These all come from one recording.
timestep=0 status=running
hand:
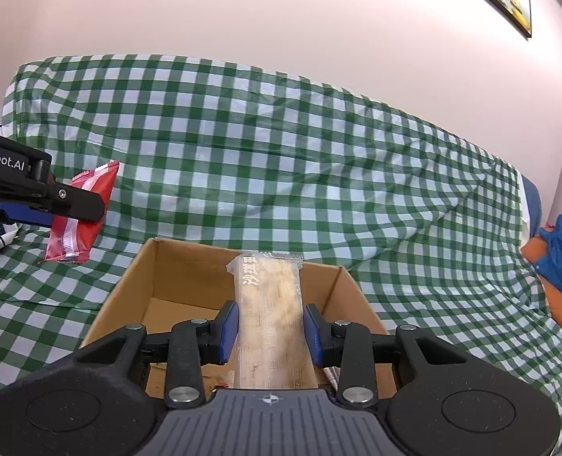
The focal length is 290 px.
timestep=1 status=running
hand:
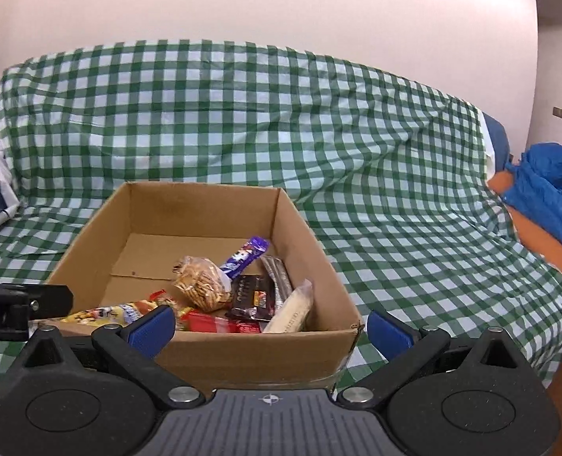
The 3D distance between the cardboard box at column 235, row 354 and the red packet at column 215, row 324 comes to 11.4 cm.
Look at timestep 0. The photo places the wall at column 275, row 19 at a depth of 67.5 cm.
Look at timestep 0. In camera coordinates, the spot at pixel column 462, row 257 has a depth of 78.2 cm.
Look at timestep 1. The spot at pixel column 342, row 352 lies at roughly 22.7 cm from the camera.
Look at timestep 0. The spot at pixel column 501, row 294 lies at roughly 74.0 cm from the camera.
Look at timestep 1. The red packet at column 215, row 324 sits 30.8 cm from the camera.
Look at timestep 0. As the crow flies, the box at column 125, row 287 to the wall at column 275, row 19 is 77.7 cm.
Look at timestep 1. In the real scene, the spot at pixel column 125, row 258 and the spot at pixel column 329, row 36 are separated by 88.9 cm, point to point.
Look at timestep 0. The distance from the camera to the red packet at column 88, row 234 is 14.7 cm.
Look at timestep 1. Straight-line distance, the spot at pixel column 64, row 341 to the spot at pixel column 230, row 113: 71.6 cm.
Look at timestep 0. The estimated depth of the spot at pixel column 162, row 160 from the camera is 57.7 cm.
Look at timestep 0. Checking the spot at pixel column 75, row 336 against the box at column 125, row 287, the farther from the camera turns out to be the spot at pixel column 75, row 336.
